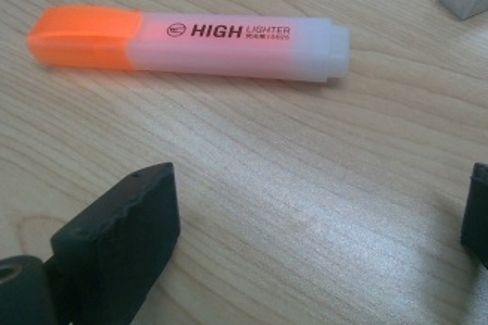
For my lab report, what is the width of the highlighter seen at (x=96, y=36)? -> 2.2 centimeters
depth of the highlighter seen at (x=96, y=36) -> 11.9 centimeters
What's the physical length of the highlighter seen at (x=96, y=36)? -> 12.0 centimeters
